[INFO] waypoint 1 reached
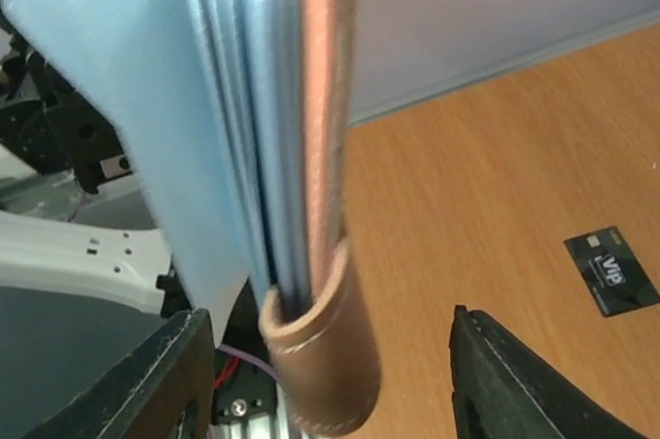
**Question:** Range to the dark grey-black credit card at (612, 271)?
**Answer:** 19.5 inches

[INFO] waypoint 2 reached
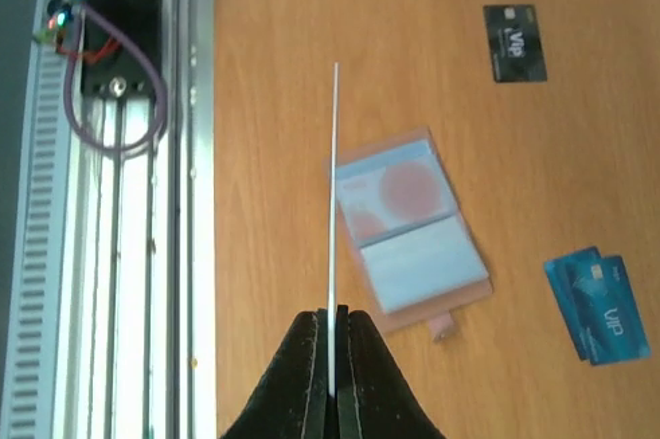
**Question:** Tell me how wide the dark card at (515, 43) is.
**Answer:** 2.1 inches

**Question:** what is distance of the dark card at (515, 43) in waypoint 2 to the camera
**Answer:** 20.4 inches

